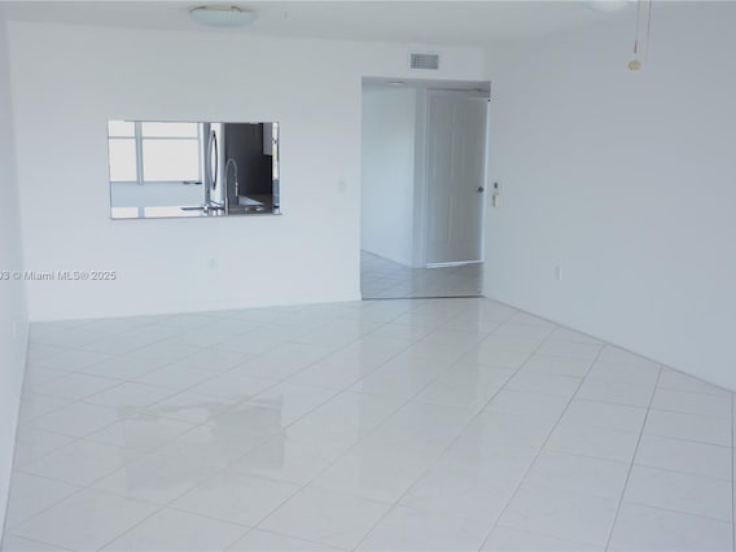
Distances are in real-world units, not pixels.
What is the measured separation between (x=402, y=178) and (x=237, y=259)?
3016 millimetres

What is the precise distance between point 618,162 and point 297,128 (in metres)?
2.76

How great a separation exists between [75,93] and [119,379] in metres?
2.55

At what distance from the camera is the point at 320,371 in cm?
485

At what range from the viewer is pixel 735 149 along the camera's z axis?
14.6 feet

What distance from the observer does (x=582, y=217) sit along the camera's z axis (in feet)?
19.3

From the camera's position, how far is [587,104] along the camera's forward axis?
5751 millimetres

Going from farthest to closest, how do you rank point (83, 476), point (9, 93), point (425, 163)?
point (425, 163) → point (9, 93) → point (83, 476)

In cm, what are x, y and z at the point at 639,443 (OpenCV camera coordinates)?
(135, 83, 372)

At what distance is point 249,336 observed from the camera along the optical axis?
571 centimetres

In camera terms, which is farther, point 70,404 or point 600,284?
point 600,284

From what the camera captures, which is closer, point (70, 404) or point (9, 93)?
point (70, 404)

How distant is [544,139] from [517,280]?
130 centimetres

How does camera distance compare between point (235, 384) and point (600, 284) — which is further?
point (600, 284)

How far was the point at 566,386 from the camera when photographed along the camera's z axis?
4.60m

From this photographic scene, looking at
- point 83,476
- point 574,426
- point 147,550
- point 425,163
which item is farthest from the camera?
point 425,163

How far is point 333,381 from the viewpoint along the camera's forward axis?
15.3ft

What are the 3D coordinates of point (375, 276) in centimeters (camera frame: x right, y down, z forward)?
(8, 1, 827)

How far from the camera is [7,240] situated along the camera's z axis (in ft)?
13.7

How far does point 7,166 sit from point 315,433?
263 centimetres

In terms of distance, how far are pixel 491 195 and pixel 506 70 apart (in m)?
1.14

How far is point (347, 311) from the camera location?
6.59 metres

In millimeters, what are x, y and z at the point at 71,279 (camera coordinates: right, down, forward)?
(-2419, 26, 6105)
